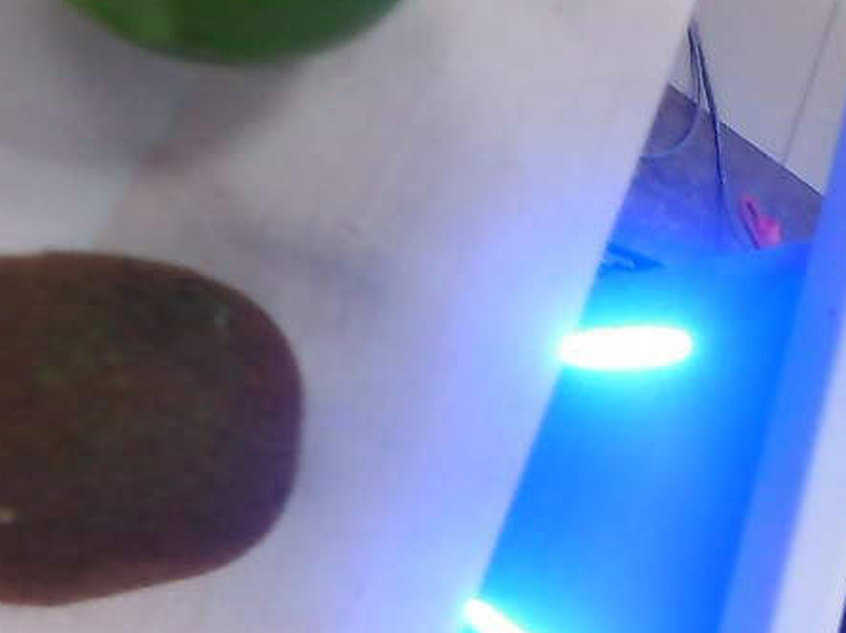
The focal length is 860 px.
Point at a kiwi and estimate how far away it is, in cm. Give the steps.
Pixel: (69, 427)
Opposite edges: (70, 254), (70, 601)
Size in pixels = 601 - 254 = 347 px
Physical size ≈ 5.5 cm
Distance from the camera = focal length · physical size / size in pixels = 860 · 5.5 / 347 = 13.6 cm
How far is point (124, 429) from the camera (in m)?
0.131
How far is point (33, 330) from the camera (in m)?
0.131
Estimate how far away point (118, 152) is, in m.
0.173
